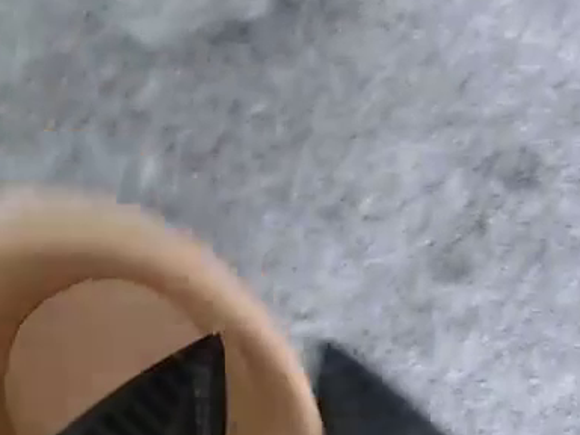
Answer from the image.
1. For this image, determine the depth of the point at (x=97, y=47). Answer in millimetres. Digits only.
172
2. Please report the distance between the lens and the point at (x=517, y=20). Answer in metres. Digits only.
0.190
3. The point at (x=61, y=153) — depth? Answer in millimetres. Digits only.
172
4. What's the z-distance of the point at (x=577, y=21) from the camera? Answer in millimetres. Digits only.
193
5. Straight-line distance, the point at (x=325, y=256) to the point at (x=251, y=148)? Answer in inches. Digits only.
1.4
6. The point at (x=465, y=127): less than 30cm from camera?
Yes.
